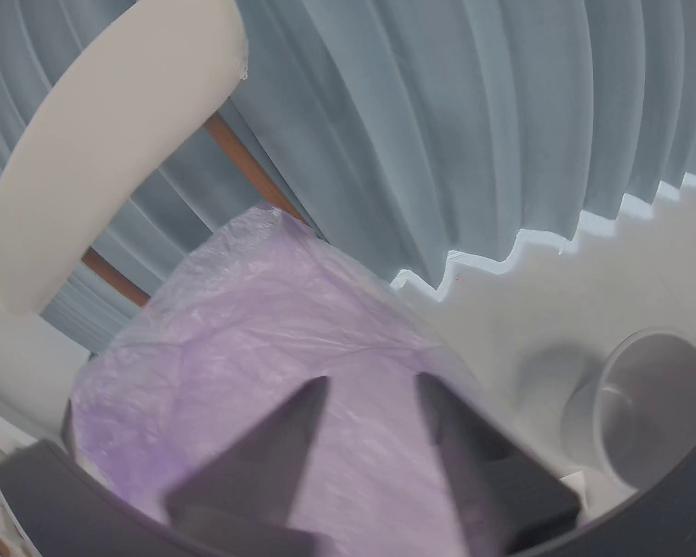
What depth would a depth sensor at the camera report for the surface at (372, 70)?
27.1 cm.
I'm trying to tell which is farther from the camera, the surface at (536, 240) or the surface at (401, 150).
The surface at (536, 240).
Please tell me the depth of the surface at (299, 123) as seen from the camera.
34.3 cm.
